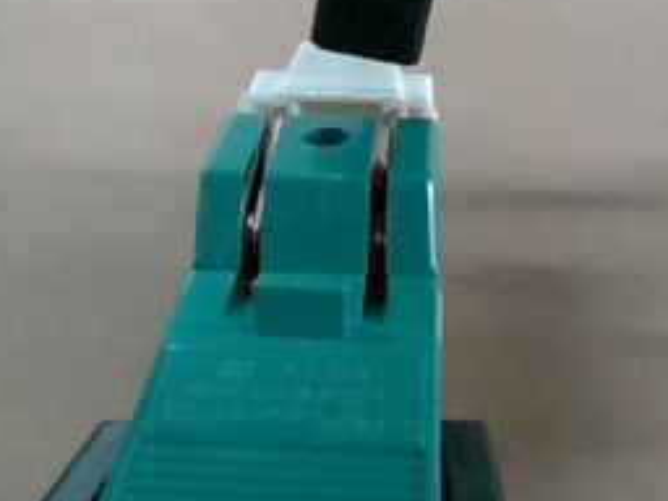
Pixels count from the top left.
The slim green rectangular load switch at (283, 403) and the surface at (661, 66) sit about 26 centimetres from each other.
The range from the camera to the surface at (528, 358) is 21 centimetres.
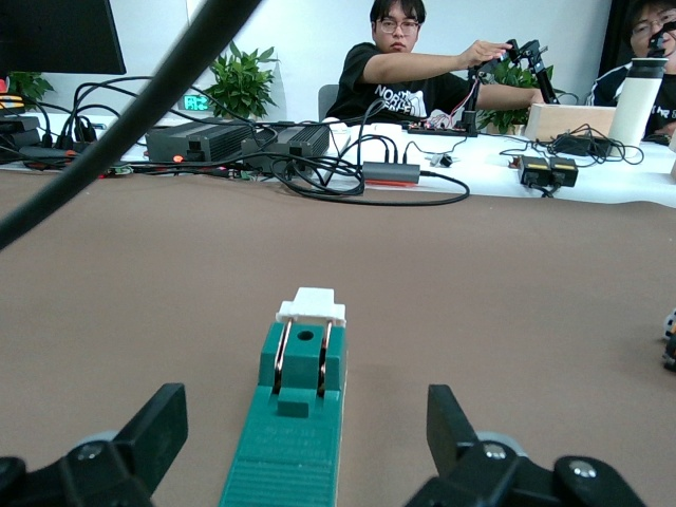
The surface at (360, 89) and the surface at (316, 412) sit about 152 centimetres from each other.
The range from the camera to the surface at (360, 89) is 154 centimetres.
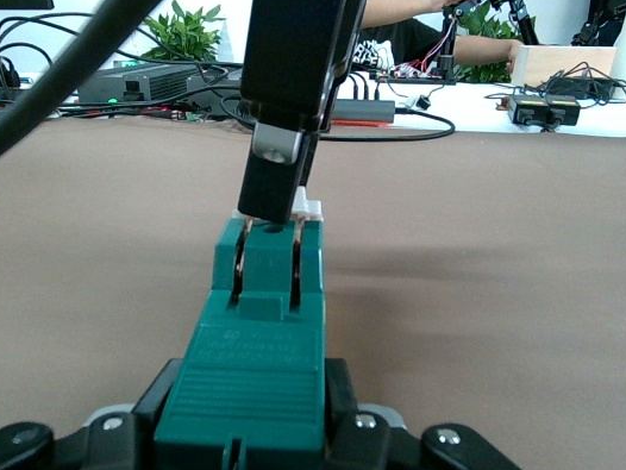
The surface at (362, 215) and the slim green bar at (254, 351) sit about 20 centimetres from each other.
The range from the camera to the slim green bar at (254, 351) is 14 centimetres.
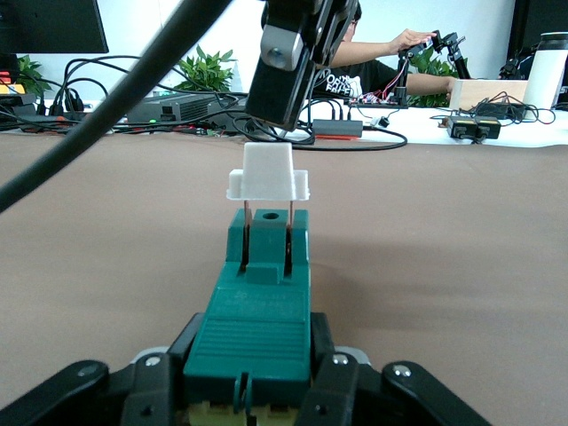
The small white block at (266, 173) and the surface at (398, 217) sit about 18 centimetres from each other.
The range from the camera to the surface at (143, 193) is 36 centimetres.
